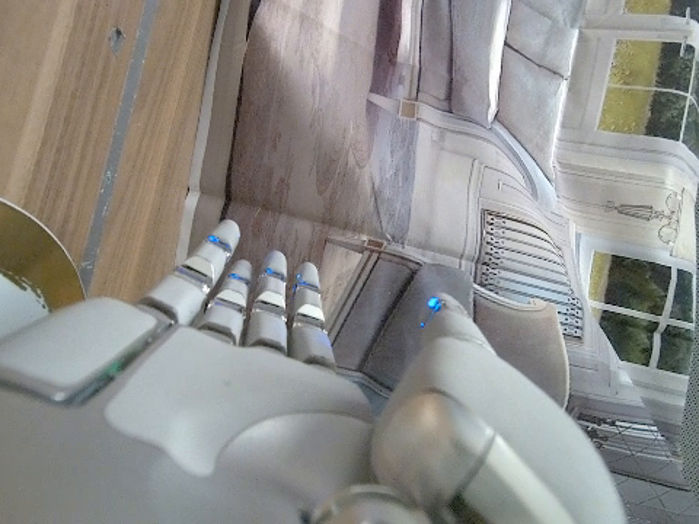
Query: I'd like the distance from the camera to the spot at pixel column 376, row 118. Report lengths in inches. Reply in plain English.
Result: Seen from the camera, the spot at pixel column 376, row 118 lies at a depth of 17.3 inches.
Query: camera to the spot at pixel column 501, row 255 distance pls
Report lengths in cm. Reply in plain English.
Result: Relative to the camera, the spot at pixel column 501, row 255 sits at a depth of 47.0 centimetres.
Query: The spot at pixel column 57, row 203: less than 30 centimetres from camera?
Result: Yes.
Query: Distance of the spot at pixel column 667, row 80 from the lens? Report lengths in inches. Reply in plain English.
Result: In camera coordinates, the spot at pixel column 667, row 80 has a depth of 24.4 inches.
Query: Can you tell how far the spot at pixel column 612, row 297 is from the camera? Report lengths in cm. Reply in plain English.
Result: The estimated depth of the spot at pixel column 612, row 297 from the camera is 62.5 centimetres.
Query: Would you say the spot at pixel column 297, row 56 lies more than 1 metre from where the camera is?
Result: No.
